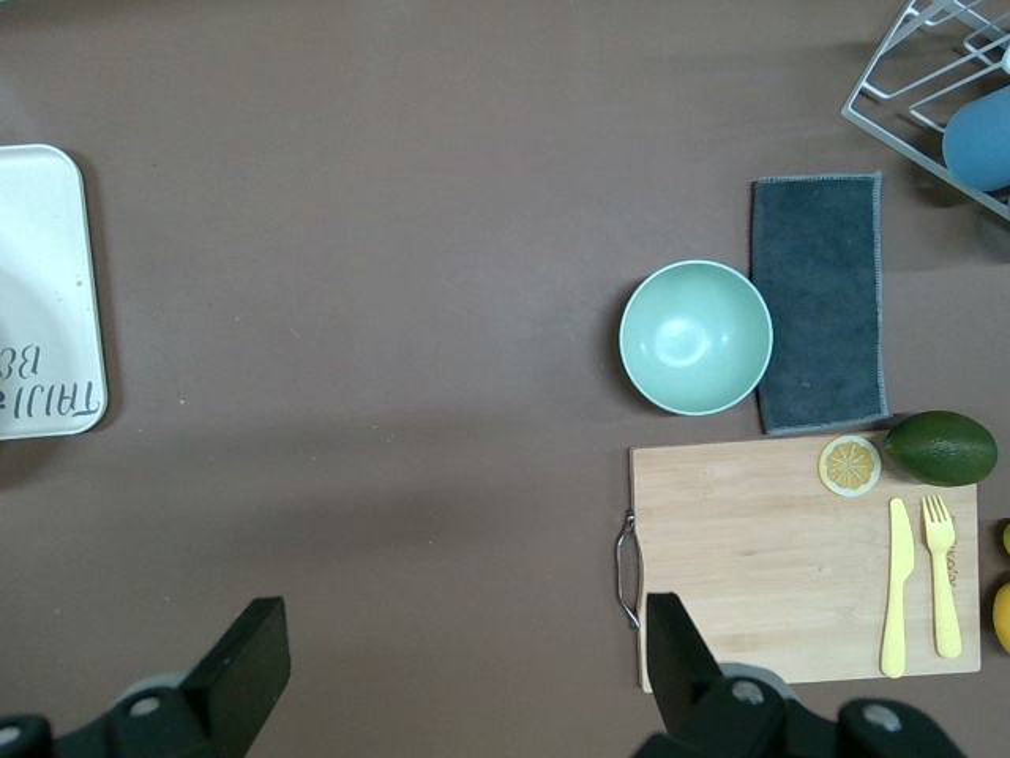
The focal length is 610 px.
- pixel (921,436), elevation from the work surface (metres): 0.064
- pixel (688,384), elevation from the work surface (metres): 0.019
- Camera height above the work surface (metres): 0.575
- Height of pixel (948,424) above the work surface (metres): 0.066
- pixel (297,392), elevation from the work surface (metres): 0.000
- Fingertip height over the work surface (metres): 0.414
